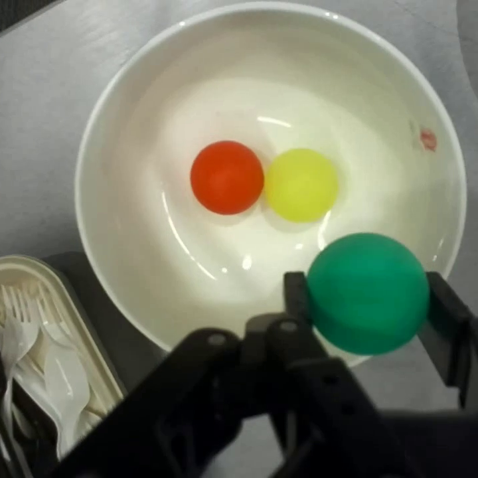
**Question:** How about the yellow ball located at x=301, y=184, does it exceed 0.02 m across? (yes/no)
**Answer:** Yes

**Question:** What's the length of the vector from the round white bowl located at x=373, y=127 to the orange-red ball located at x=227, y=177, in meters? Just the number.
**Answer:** 0.081

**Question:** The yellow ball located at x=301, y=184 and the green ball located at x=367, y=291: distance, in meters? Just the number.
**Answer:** 0.111

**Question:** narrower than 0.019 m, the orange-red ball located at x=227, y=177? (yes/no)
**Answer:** No

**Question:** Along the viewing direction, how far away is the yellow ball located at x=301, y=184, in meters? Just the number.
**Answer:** 0.252

